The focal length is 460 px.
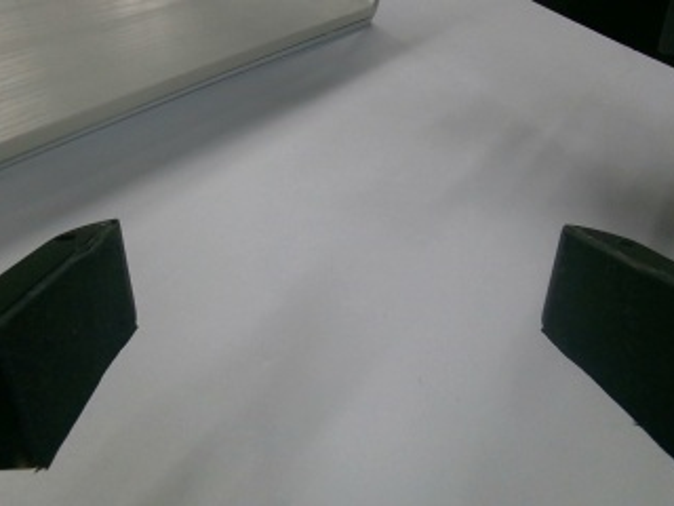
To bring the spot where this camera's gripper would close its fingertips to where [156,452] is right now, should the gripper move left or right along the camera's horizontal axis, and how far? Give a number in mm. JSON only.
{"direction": "left", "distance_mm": 62}

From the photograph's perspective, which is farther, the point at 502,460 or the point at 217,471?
the point at 502,460

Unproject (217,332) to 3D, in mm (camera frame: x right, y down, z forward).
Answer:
(-47, 31, 179)

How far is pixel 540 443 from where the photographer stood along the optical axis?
0.186m

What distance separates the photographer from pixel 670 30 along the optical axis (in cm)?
16.8

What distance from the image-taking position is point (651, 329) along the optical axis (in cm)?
7.5

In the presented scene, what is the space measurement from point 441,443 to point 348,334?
55 mm

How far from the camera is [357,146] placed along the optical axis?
0.276 metres

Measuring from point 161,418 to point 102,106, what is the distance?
0.160 m

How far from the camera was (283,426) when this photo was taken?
0.534ft

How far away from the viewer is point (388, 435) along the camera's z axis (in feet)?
0.563

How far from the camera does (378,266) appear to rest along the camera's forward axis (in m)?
0.221

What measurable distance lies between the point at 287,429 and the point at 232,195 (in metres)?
0.117

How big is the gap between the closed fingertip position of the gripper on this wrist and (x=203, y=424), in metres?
0.087

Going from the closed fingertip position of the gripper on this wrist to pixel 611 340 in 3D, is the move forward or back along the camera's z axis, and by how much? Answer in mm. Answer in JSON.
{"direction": "back", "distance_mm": 31}

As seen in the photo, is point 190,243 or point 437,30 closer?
point 190,243

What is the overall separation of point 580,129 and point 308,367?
0.299 m

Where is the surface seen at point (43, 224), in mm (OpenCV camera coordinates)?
(-126, -12, 188)

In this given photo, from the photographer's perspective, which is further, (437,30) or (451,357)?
(437,30)

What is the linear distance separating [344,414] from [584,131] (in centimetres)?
30.3

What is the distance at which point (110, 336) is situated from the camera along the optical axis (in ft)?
0.246

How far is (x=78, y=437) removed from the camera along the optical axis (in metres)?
0.143

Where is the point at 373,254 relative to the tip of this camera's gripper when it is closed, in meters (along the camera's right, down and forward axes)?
(0.015, -0.002, 0.114)

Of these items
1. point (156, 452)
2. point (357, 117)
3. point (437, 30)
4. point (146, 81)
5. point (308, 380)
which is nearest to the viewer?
point (156, 452)

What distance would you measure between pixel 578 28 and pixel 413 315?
0.449m

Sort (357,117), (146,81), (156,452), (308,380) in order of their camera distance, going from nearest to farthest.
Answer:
1. (156,452)
2. (308,380)
3. (146,81)
4. (357,117)

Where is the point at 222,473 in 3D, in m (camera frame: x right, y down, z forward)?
(-0.038, 0.073, 0.148)
